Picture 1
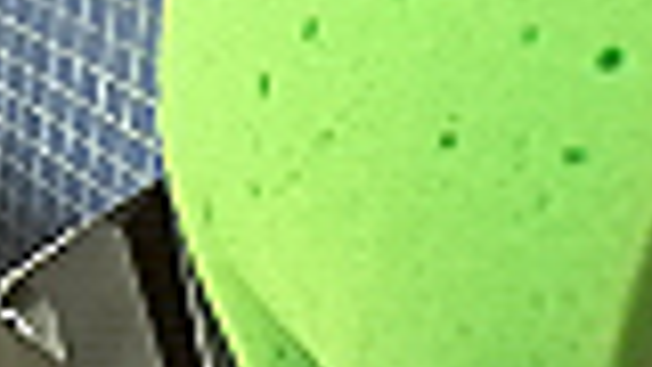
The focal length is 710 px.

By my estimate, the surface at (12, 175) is 42.4 in from the camera.
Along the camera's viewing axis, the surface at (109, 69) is 35.3 in out.
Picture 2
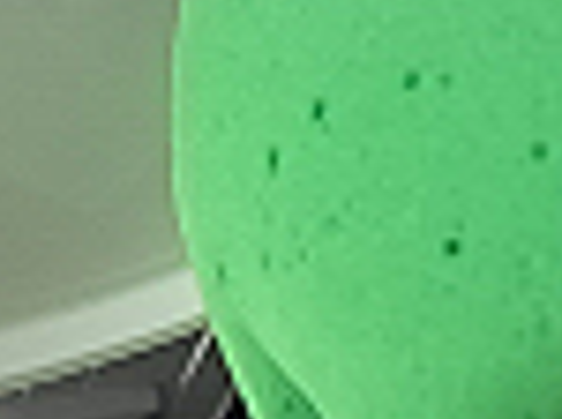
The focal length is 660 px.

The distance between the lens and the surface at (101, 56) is 7.0 in.
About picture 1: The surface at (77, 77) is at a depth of 37.0 in.
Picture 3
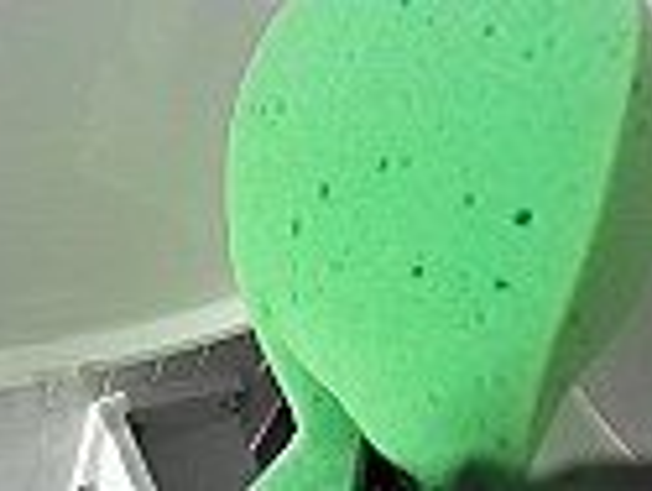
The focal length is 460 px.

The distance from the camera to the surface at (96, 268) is 8.5 in.
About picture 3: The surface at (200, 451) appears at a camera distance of 34.7 in.
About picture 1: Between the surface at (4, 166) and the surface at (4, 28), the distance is 8.5 in.
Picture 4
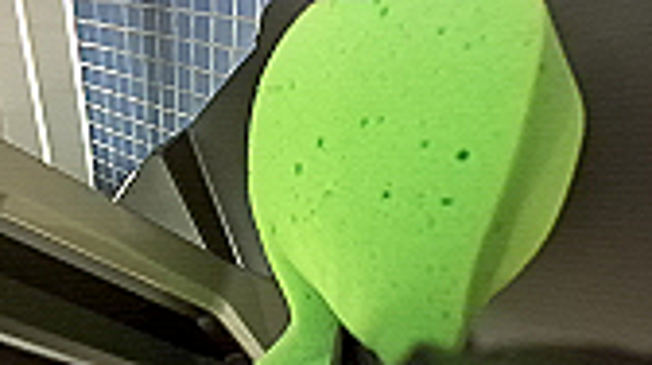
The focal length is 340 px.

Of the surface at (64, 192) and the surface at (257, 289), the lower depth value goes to the surface at (64, 192).
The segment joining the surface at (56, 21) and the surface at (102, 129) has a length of 11.0 in.
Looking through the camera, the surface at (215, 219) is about 15.9 in away.
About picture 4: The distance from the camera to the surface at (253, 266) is 14.9 in.
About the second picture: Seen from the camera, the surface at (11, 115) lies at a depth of 7.0 in.
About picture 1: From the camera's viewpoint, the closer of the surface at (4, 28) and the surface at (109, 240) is the surface at (109, 240).
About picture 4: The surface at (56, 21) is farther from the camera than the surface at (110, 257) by 26.0 in.
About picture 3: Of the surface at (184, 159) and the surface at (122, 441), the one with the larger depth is the surface at (122, 441).
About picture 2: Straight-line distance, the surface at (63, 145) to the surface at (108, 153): 0.5 in.
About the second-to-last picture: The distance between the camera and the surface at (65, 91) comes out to 7.0 in.
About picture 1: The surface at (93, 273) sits 22.0 in from the camera.
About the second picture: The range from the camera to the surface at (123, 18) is 6.9 in.
